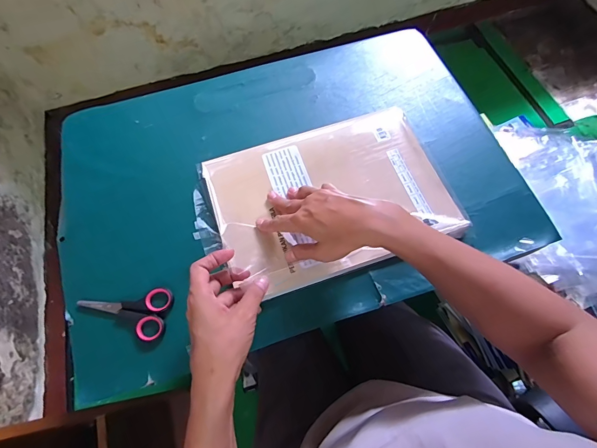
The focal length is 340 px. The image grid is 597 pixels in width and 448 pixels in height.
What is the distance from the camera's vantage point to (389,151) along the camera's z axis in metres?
0.475

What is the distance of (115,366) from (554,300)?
45.5 centimetres

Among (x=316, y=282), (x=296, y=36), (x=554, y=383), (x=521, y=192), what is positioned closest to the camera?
(x=554, y=383)

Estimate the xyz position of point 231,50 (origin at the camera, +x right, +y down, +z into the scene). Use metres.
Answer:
(-0.259, -0.672, 1.323)

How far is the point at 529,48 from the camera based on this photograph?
1489 mm

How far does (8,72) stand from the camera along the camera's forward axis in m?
1.103

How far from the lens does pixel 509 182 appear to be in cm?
45.2

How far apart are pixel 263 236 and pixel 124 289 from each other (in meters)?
0.182

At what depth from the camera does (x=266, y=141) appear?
1.676 feet

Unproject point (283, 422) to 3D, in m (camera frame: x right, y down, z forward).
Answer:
(-0.023, 0.314, 0.539)

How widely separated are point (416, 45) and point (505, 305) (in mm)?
457

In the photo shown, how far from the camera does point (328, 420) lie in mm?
461

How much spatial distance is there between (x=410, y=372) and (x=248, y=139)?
1.426ft

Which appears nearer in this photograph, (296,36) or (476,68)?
(296,36)

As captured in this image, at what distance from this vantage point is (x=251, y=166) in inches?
18.56

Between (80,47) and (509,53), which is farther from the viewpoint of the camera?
(509,53)

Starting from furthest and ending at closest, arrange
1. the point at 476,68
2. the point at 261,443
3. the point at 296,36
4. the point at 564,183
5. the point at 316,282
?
1. the point at 476,68
2. the point at 296,36
3. the point at 564,183
4. the point at 261,443
5. the point at 316,282

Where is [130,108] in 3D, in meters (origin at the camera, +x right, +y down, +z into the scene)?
(-0.260, -0.180, 0.529)

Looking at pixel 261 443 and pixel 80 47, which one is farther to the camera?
pixel 80 47

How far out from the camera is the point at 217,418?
0.280 m

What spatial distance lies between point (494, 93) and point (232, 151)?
1.487m

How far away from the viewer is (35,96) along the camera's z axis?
3.929 ft

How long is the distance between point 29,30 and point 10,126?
29.9 cm
